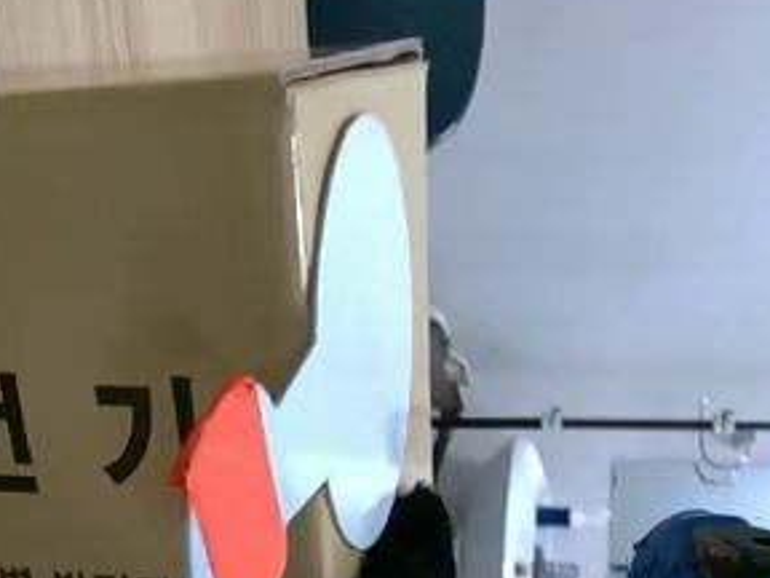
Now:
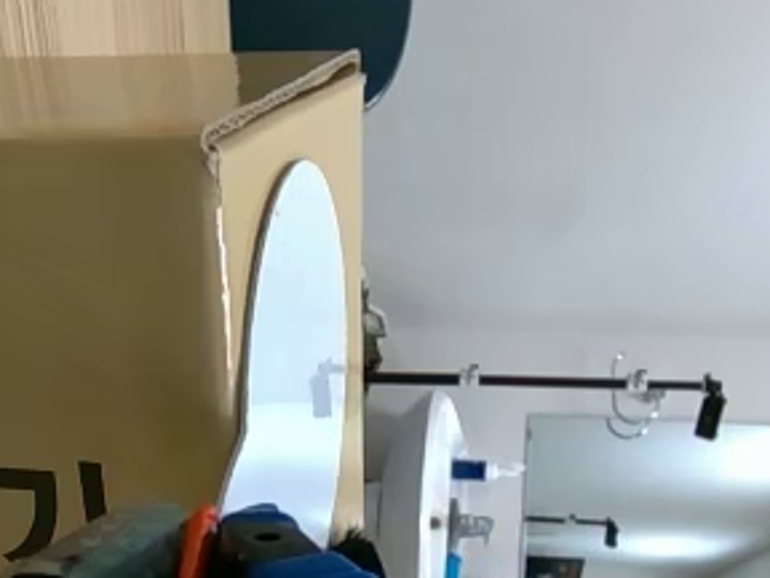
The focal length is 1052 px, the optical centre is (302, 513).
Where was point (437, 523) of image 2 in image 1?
[521, 570]
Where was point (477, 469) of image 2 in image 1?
[562, 516]
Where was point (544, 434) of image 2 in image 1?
[630, 483]
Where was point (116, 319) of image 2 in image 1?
[203, 239]
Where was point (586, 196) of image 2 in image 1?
[667, 238]
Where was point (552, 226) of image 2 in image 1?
[633, 269]
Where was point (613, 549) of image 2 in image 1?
out of view
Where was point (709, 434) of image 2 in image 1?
out of view
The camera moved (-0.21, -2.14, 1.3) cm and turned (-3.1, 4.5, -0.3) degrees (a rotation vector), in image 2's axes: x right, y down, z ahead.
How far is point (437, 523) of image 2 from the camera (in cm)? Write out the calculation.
In image 1: (521, 570)
Lens distortion: small
Corrected for the turn = (521, 570) rotated by (3.1, -4.5, 0.3) degrees = (436, 514)
Shift in y = 514 − 523 = -9 px, too small to triangulate
Estimated depth ≈ 236.7 cm
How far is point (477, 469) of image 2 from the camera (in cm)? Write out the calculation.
In image 1: (562, 516)
Lens distortion: small
Corrected for the turn = (562, 516) rotated by (3.1, -4.5, 0.3) degrees = (476, 461)
Shift in y = 461 − 469 = -8 px, too small to triangulate
Estimated depth ≈ 244.0 cm
